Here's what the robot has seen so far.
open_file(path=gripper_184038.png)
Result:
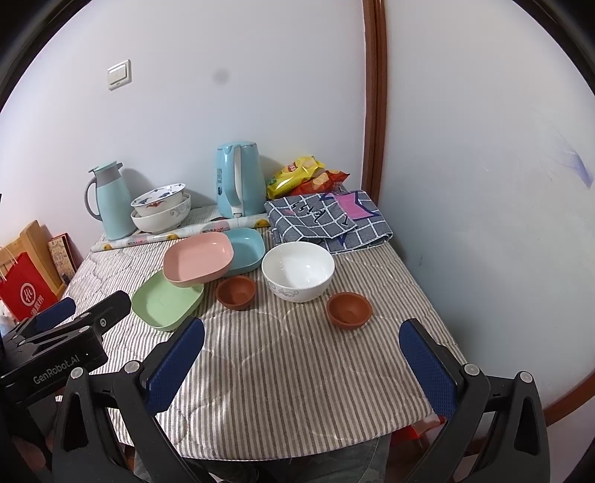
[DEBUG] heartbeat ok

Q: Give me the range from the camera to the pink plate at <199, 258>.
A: 43.6 cm
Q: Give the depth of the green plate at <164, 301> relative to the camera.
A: 38.0 cm
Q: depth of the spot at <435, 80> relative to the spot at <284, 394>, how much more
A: 8.3 cm
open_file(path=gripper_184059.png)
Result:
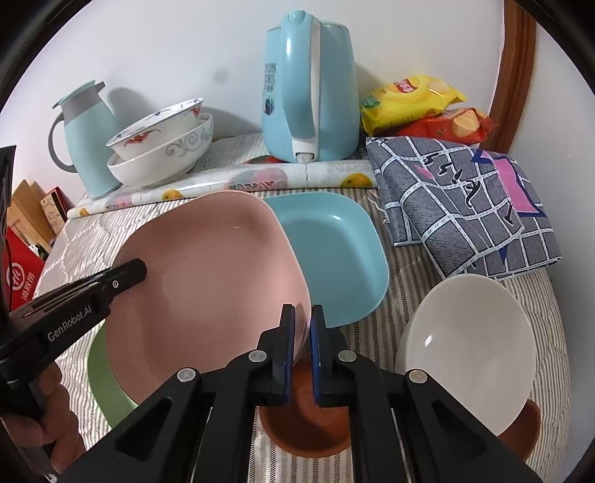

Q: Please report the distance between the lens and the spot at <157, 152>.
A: 23.4 cm
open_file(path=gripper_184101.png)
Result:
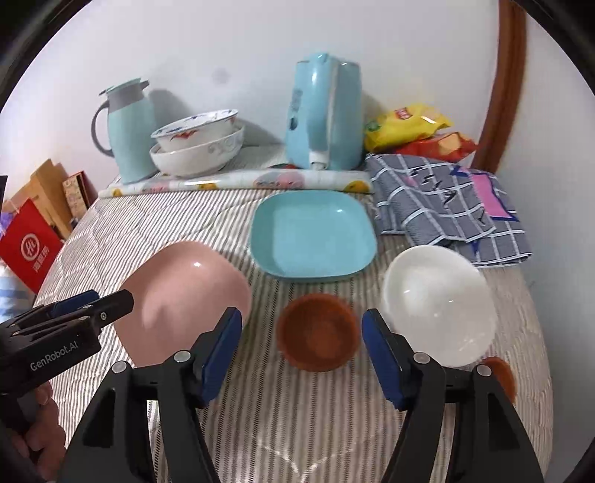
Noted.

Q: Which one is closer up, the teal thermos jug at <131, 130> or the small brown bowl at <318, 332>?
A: the small brown bowl
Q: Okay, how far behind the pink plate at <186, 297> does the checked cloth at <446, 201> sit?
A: 6.0 cm
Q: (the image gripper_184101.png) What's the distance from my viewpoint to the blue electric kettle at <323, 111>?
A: 25.3 cm
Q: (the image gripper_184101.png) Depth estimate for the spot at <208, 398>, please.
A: 6.2 cm
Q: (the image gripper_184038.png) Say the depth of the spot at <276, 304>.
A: 39.0 cm
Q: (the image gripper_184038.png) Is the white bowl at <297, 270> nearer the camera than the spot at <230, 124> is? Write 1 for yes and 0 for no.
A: 1
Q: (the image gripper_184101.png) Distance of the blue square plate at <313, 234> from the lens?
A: 28.8 cm
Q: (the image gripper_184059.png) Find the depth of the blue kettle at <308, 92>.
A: 17.5 cm
